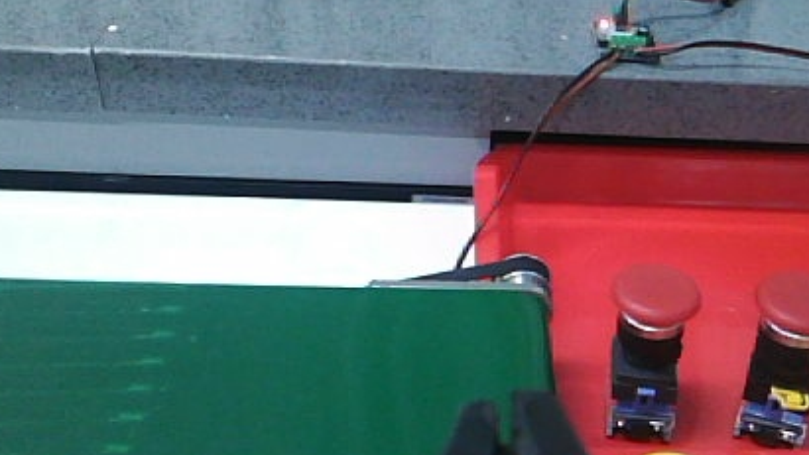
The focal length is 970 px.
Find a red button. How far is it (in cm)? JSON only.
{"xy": [656, 296], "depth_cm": 41.0}
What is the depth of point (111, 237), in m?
0.556
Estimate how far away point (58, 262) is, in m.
0.535
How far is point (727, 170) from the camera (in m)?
0.591
